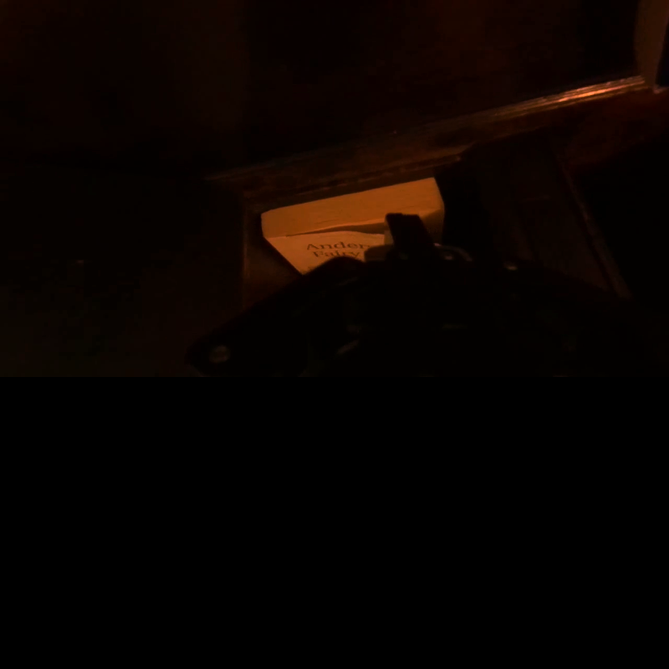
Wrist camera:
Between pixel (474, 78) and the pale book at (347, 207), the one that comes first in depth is pixel (474, 78).
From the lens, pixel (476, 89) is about 20.2 cm away.
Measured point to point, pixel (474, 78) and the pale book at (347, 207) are 12.0 cm apart.
